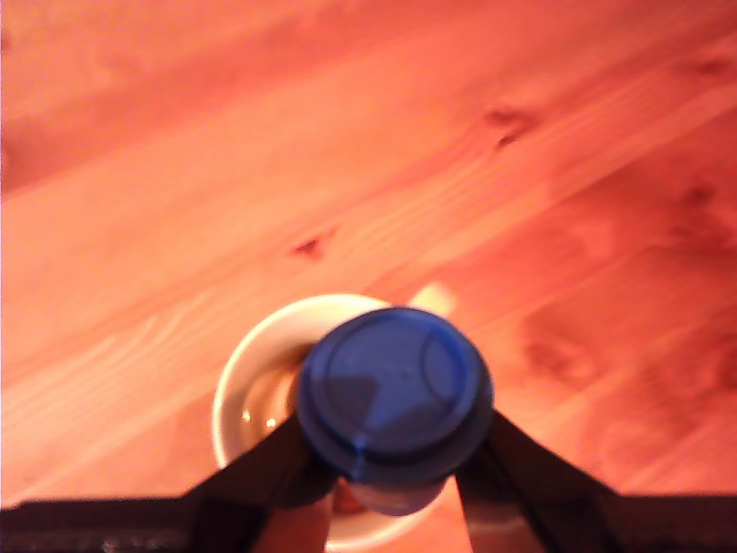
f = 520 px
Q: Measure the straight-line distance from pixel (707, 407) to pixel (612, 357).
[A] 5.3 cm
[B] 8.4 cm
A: [A] 5.3 cm
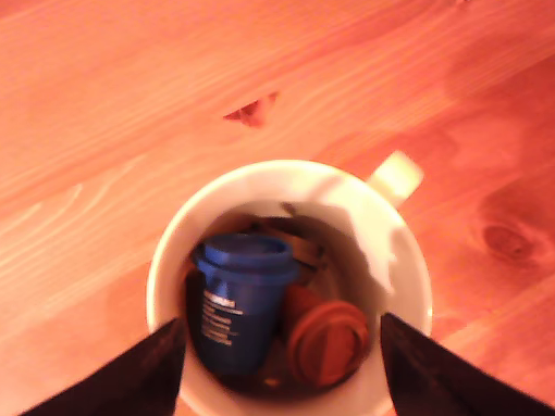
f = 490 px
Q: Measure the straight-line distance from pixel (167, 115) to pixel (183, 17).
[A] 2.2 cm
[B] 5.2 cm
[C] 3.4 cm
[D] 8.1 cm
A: [B] 5.2 cm
